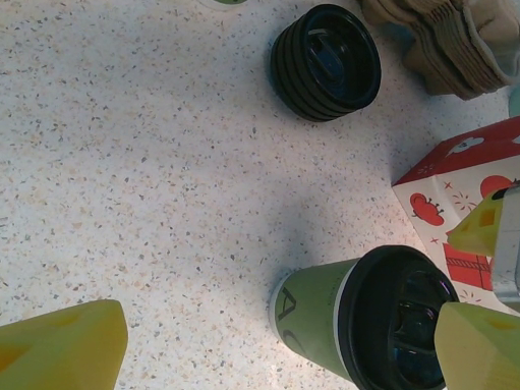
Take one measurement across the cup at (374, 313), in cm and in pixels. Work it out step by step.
True size ≈ 8.3 cm
Edges: (337, 374), (414, 248)
Apparent size = sqrt((414 - 337)^2 + (374 - 248)^2) = 148 px
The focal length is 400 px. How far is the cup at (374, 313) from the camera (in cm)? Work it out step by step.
Distance = focal length * true size / apparent size = 400 * 8.3 / 148 = 22.4 cm
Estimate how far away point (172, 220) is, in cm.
28.2
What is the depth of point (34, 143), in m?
0.25
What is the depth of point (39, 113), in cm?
25.3
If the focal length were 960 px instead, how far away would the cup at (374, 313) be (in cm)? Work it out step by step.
Distance = focal length * true size / apparent size = 960 * 8.3 / 148 = 53.8 cm
